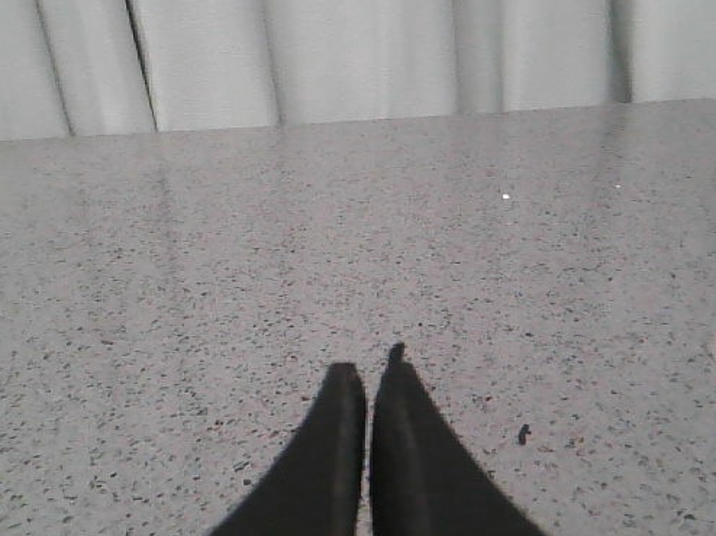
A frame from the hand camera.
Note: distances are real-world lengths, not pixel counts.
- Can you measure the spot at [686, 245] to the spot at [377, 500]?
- Approx. 31.7 centimeters.
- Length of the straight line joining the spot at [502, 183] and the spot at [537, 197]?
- Approx. 3.3 centimeters.
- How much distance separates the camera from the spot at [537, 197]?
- Approx. 44.0 centimeters.
